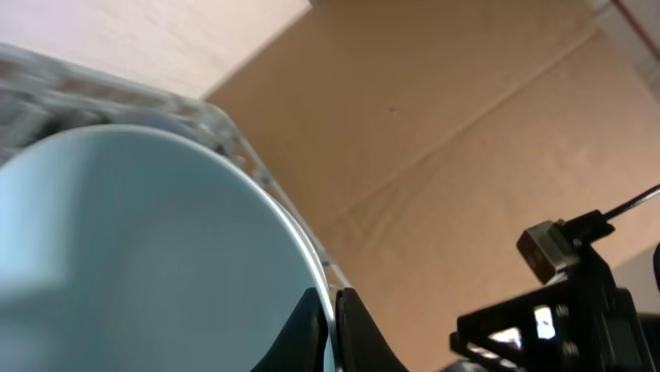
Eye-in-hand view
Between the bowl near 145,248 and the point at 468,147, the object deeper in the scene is the point at 468,147.
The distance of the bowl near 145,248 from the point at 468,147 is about 66.7 centimetres.
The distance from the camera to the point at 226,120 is 61.4 centimetres.
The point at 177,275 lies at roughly 13.4 centimetres from the camera.
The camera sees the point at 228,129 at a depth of 61.8 centimetres.
